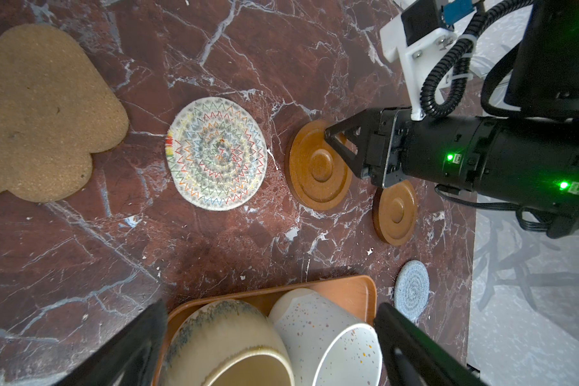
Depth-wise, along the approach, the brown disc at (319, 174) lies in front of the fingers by 20.5 cm.
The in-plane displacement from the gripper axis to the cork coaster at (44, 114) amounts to 16.3 cm left and 6.4 cm up.
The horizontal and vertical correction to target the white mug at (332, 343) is 5.2 cm right and 9.5 cm down.
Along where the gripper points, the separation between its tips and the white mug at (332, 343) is 4.5 cm.
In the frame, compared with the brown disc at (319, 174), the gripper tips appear lower.
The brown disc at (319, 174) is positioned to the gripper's right.
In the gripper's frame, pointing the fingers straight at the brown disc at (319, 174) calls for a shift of 6.8 cm right and 2.2 cm down.
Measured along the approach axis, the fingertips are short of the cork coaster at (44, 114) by 10.6 cm.
